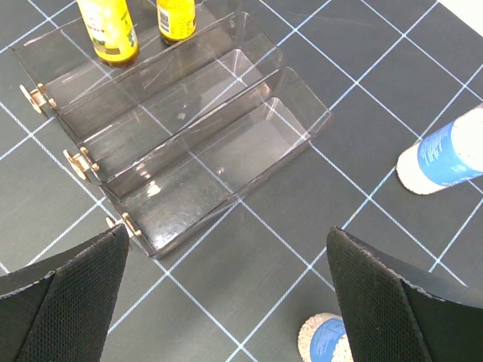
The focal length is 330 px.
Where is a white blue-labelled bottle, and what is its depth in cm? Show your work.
Location: (461, 152)
Endpoints: (444, 127), (474, 177)
Size in pixels = √((474 − 444)² + (177 − 127)²) = 58 px
Real size ≈ 5.6 cm
Distance from the camera = focal length × real size / size in pixels = 330 × 5.6 / 58 = 31.9 cm
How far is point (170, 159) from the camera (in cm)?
35.4
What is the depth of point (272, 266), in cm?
34.9
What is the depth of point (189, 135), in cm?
33.5
